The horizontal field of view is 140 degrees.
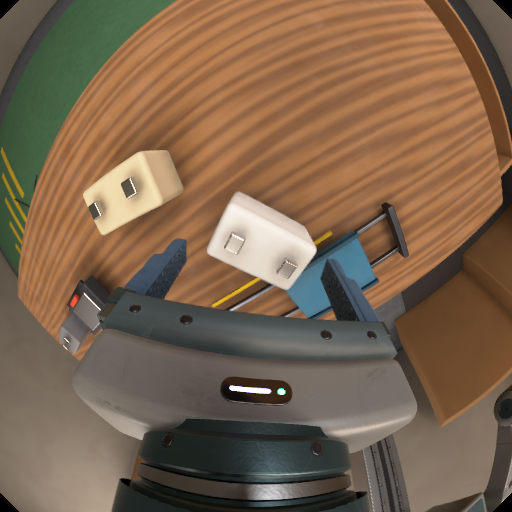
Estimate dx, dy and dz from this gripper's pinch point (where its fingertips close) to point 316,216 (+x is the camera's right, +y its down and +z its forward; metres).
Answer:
(0.077, -0.053, 0.093)

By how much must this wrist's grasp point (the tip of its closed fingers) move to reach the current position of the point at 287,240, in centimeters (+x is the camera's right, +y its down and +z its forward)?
(3.0, -1.8, 3.4)

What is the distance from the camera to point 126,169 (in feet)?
0.543

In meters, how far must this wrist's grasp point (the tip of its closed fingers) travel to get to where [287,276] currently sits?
0.053

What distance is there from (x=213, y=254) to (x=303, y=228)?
4.36 inches

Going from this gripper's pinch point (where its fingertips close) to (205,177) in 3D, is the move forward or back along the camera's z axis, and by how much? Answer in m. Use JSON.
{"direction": "forward", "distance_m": 0.073}

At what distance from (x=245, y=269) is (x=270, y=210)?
0.243ft

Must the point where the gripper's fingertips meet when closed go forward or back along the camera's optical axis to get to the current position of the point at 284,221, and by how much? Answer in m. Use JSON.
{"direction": "forward", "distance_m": 0.061}

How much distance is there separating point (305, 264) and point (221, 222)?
93 millimetres

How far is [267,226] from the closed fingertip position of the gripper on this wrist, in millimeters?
43

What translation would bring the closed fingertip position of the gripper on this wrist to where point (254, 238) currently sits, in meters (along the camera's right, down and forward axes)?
(-0.001, -0.020, 0.034)

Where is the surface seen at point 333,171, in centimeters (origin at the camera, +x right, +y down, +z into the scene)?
(9.4, -10.3, 22.9)

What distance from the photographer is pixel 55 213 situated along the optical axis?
25.4 centimetres

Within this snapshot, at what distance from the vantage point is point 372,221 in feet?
0.810

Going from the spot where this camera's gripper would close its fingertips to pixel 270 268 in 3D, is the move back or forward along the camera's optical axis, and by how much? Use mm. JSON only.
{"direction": "forward", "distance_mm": 49}

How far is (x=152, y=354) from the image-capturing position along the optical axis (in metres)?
0.052

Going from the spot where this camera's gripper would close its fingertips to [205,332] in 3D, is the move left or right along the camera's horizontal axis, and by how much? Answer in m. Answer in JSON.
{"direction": "left", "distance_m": 0.017}

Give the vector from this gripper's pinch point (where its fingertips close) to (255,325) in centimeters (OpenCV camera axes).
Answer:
(0.0, 2.1, -9.3)

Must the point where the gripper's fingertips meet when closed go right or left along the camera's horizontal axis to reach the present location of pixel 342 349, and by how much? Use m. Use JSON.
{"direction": "right", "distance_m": 0.030}

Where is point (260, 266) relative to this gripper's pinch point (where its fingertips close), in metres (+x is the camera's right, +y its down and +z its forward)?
(0.005, 0.008, 0.048)
